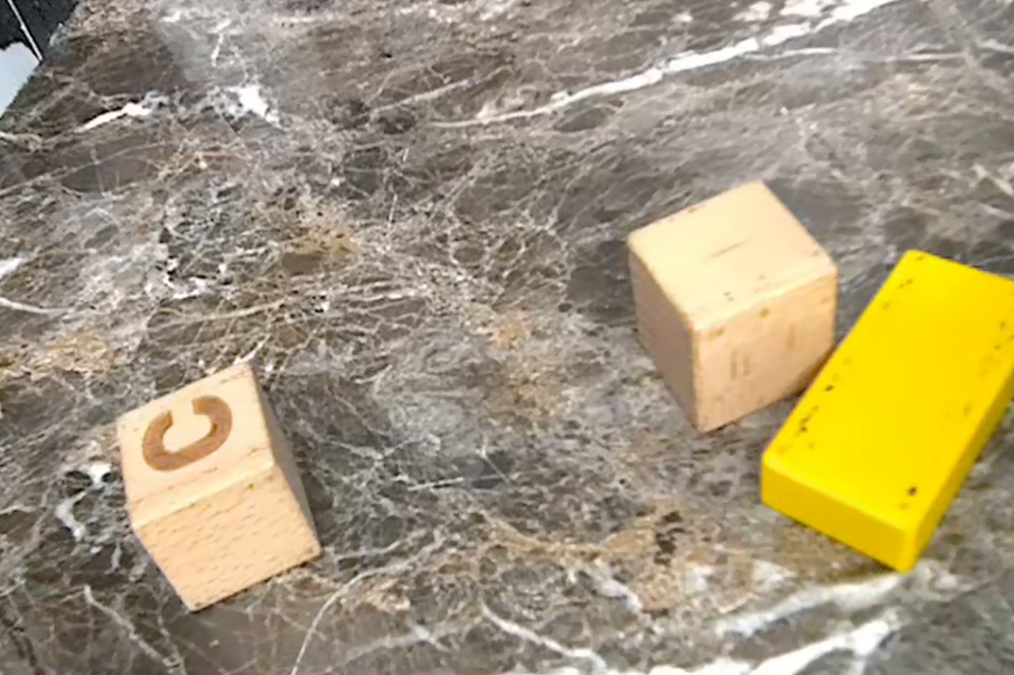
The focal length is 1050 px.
Question: How much does the yellow rectangular block at (x=868, y=459) measure along its longest side?
1: 4.9 inches
2: 0.5 inches
3: 1.1 inches
4: 2.3 inches
Answer: 4: 2.3 inches

Question: what depth is the yellow rectangular block at (x=868, y=459) at
1: 7.2 inches
2: 4.0 inches
Answer: 1: 7.2 inches

